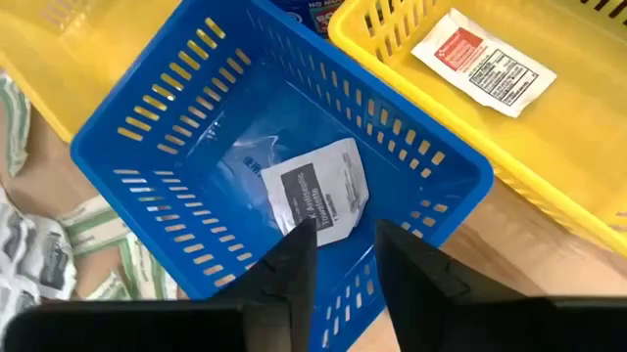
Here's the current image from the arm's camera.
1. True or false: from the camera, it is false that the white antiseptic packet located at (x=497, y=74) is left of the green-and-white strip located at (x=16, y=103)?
true
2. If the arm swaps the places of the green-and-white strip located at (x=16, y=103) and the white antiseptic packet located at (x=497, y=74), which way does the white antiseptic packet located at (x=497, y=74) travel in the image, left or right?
left
